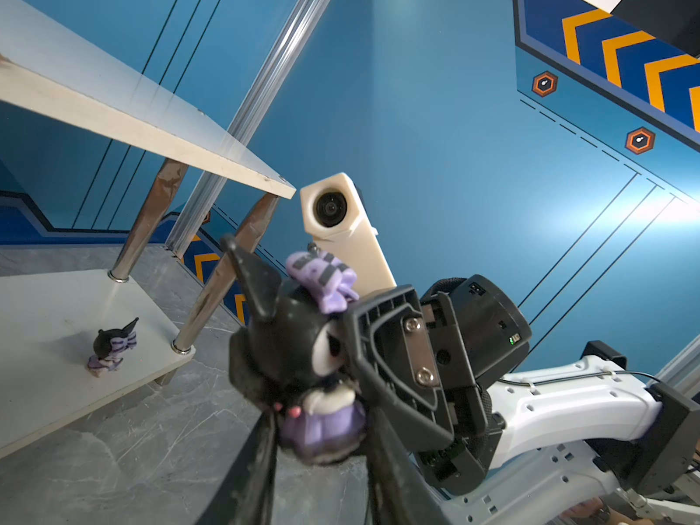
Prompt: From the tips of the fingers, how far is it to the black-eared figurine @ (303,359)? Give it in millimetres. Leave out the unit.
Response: 28

